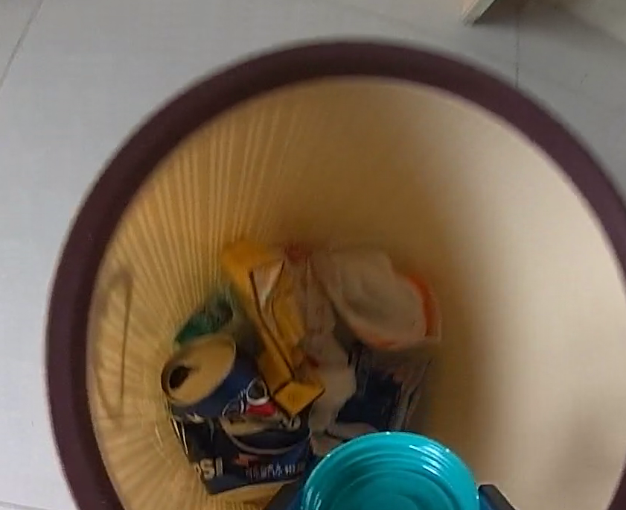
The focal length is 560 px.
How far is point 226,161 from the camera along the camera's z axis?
0.235 m

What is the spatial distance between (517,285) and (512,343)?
38mm

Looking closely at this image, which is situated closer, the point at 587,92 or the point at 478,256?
the point at 478,256

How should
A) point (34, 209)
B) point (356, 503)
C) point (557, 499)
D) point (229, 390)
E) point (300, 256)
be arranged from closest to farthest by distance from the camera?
point (356, 503), point (557, 499), point (229, 390), point (300, 256), point (34, 209)

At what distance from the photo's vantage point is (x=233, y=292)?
35.4cm

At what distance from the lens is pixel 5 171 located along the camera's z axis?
657 millimetres

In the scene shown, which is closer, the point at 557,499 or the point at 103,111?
the point at 557,499

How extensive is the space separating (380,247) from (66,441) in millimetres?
253

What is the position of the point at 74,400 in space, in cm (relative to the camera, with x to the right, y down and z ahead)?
(-7.5, 4.1, 15.6)

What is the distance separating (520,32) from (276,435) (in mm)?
877

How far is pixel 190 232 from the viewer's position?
268 millimetres

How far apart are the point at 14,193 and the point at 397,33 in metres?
0.608

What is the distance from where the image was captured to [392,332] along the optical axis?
1.216ft

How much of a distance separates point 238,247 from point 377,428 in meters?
0.162

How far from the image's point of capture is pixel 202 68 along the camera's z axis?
0.754 m

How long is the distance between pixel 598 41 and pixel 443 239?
0.926 meters

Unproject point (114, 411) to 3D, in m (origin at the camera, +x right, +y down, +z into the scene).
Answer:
(-0.076, 0.055, 0.193)

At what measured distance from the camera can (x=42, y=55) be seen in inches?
27.89

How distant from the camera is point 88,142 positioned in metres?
0.691

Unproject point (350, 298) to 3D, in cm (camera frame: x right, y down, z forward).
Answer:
(2.5, 2.9, 37.1)

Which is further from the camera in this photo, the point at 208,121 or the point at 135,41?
the point at 135,41

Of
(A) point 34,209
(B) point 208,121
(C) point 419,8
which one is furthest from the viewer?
(C) point 419,8

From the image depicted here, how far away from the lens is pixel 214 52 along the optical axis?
764 millimetres
